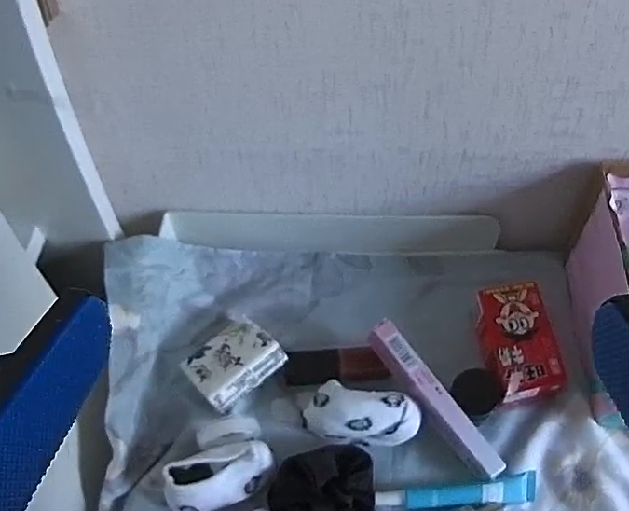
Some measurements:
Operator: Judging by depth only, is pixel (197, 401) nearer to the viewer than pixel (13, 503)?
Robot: No.
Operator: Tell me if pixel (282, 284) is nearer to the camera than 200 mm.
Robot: No.
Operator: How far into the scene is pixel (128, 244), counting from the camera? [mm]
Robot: 418 mm.
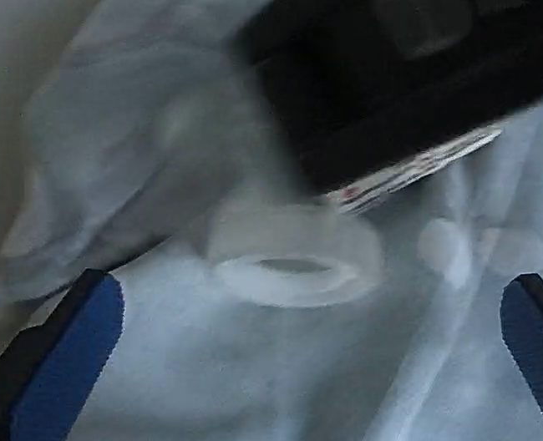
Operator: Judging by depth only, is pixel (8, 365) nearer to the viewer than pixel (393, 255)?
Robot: Yes.
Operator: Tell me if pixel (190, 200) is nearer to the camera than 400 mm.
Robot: Yes.
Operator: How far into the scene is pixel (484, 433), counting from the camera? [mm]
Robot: 135 mm.
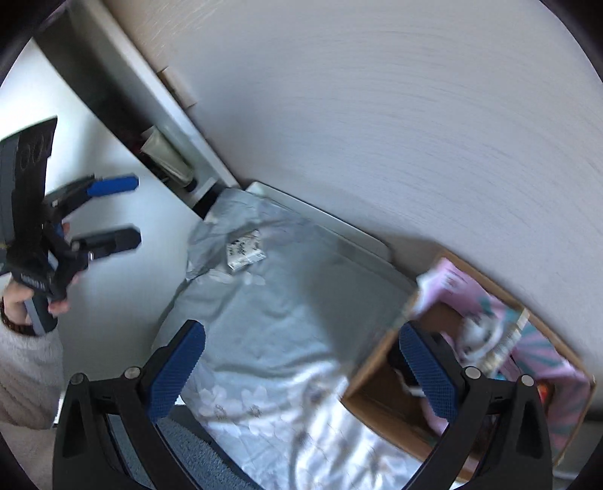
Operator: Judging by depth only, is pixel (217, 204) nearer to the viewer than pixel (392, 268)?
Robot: No.
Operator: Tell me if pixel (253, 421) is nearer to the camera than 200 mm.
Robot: No.
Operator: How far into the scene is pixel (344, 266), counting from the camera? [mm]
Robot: 321 mm.
